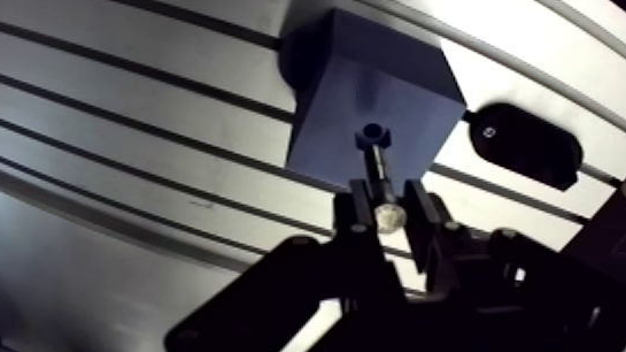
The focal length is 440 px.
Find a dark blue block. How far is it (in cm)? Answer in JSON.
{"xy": [368, 76], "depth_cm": 20.8}
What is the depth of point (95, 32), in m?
0.276
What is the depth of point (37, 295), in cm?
48.7
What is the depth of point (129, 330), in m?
0.504
